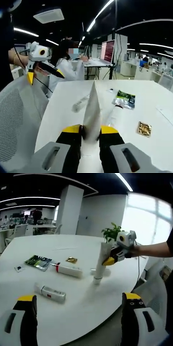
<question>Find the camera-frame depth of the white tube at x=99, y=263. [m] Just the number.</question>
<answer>0.298</answer>
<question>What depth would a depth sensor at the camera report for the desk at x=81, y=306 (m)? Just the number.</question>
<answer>0.226</answer>
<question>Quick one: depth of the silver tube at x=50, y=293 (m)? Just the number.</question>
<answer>0.213</answer>
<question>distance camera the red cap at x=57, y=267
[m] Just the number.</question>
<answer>0.343</answer>
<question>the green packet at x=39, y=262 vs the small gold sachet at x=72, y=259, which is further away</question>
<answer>small gold sachet</answer>
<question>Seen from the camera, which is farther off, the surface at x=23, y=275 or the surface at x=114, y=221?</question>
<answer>surface at x=114, y=221</answer>
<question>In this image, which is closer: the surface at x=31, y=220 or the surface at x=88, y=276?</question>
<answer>surface at x=88, y=276</answer>
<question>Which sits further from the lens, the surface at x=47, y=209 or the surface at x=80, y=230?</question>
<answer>surface at x=47, y=209</answer>
